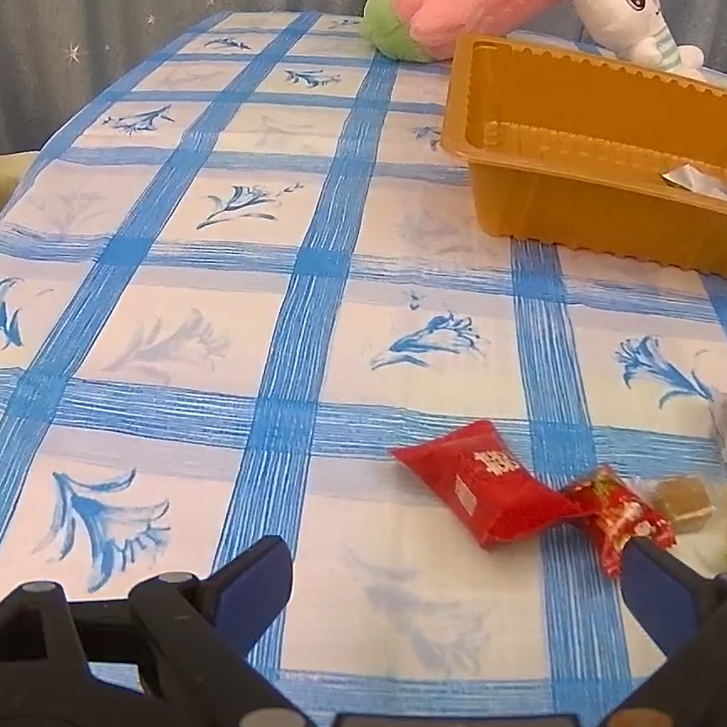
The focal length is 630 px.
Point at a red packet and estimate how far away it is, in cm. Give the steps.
Location: (466, 466)
Edges: (454, 512), (512, 455)
Apparent size = √((512 - 454)² + (512 - 455)²) = 81 px
Physical size ≈ 2.8 cm
Distance = focal length × physical size / apparent size = 630 × 2.8 / 81 = 21.8 cm
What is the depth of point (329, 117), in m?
0.44
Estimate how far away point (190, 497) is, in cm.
21.6
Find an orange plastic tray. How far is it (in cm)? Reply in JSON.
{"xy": [569, 139], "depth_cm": 45.5}
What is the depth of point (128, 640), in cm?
8.2
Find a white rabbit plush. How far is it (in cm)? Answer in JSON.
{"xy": [616, 3], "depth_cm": 47.0}
